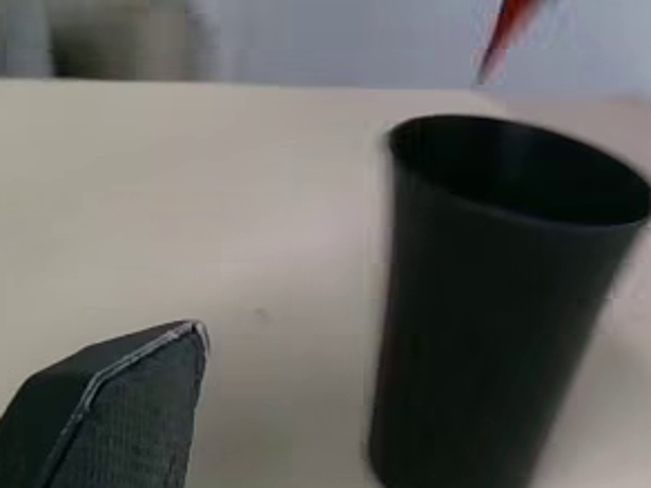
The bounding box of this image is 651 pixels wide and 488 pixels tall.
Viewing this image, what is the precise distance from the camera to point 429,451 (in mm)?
270

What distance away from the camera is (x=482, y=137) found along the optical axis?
29.1cm

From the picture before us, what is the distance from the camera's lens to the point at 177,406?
93 millimetres

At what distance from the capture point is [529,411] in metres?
0.26

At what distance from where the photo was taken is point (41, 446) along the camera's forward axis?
68 millimetres

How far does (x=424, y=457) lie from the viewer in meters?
0.27

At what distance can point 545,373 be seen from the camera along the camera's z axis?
256 millimetres

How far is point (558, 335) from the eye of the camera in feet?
0.82
